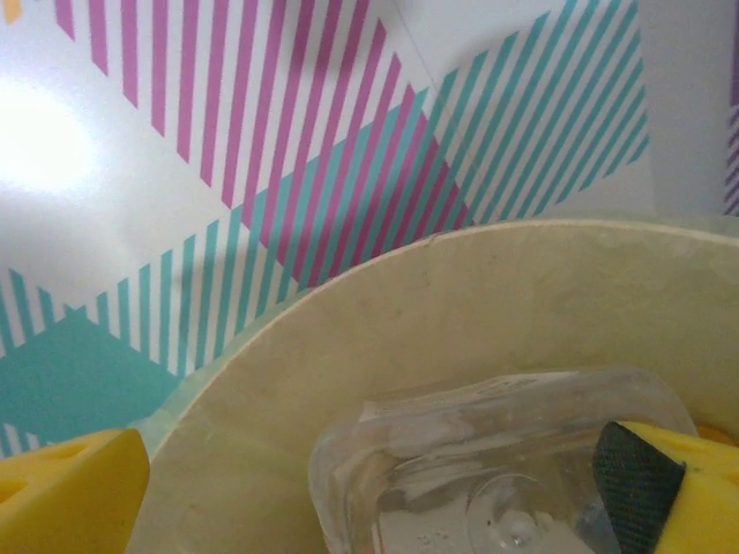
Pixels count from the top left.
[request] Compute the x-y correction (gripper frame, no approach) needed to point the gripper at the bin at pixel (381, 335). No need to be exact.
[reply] 1 cm right, then 3 cm down
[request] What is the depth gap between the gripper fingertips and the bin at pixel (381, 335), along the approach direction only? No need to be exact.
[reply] 9 cm
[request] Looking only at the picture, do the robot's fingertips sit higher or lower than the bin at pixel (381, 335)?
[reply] lower
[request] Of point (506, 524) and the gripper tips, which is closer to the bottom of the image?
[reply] point (506, 524)
